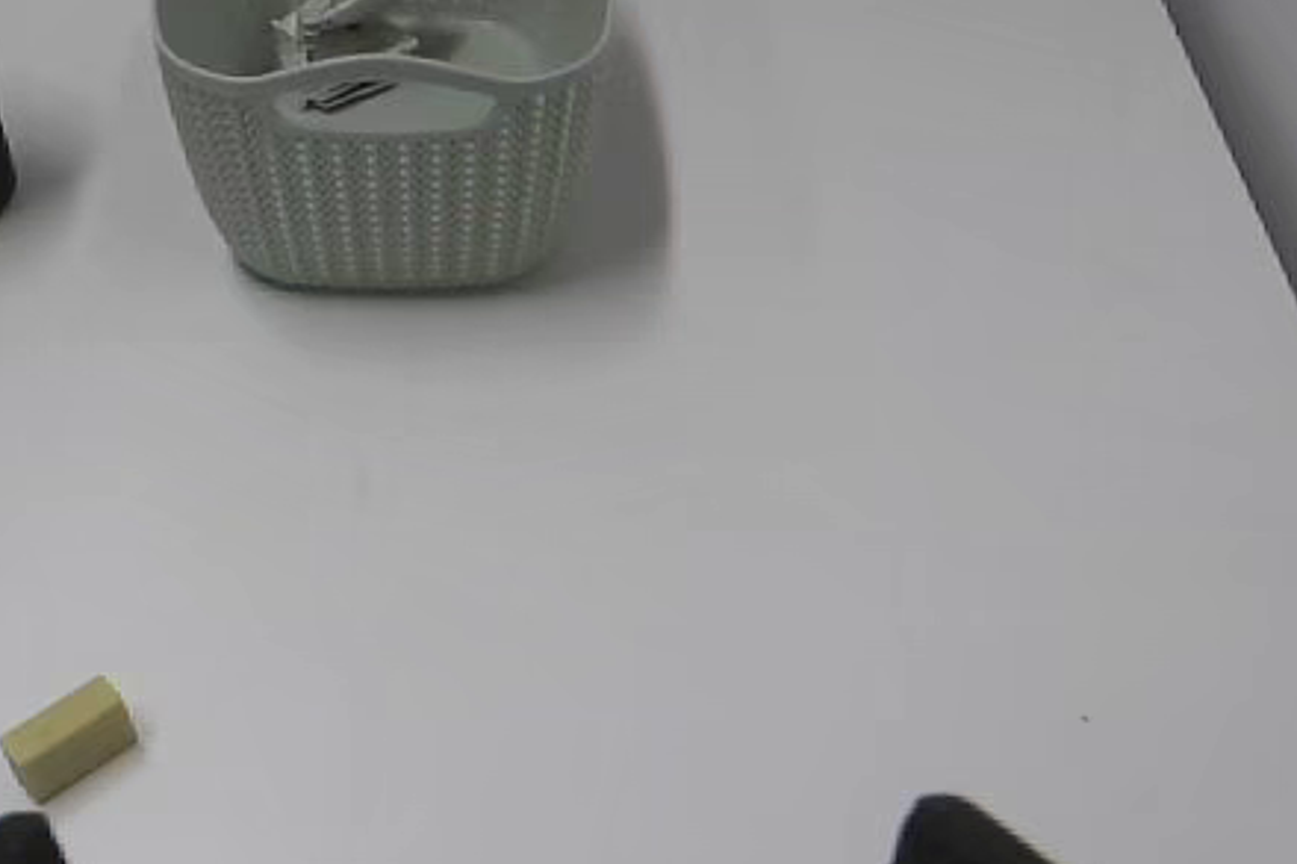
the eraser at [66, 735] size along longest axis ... 0.031 meters
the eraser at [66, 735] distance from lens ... 0.364 meters
